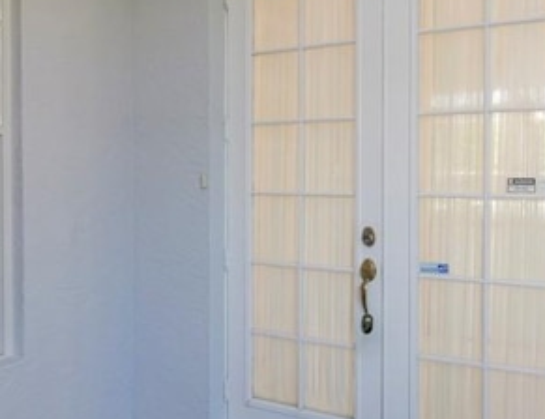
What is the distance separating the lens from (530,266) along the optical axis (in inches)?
90.6

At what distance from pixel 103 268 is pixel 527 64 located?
216 centimetres

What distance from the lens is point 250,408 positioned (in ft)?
9.66

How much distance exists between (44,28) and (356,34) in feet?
4.64

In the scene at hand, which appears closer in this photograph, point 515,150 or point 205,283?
point 515,150

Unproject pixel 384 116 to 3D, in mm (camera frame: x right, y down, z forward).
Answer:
(484, -405, 2489)

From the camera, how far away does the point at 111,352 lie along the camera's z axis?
3.06 meters

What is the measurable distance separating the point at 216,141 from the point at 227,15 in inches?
24.7

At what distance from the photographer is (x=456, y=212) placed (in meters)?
2.42

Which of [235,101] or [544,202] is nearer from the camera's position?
[544,202]

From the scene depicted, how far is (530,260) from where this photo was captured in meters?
2.30

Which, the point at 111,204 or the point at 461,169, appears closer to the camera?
the point at 461,169

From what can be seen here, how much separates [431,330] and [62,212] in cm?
175

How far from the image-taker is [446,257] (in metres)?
2.45

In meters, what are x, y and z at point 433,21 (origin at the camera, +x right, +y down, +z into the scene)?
(0.68, -0.79, 2.40)

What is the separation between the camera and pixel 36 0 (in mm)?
2541

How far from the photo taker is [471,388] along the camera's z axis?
246 cm

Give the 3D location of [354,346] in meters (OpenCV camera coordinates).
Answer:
(0.37, 0.61, 2.67)

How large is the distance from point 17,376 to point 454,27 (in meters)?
2.39

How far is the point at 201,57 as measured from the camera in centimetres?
284

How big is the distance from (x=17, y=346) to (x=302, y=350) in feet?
4.22
